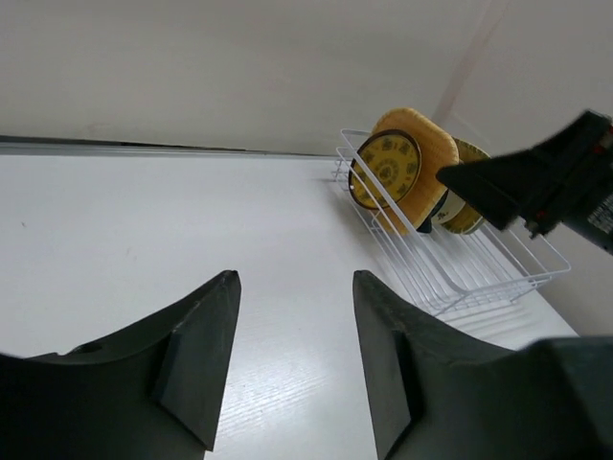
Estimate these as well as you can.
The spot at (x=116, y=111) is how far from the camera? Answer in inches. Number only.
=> 25.0
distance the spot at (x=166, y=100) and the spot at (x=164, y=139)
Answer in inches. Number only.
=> 3.2
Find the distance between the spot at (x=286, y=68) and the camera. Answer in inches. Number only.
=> 28.2
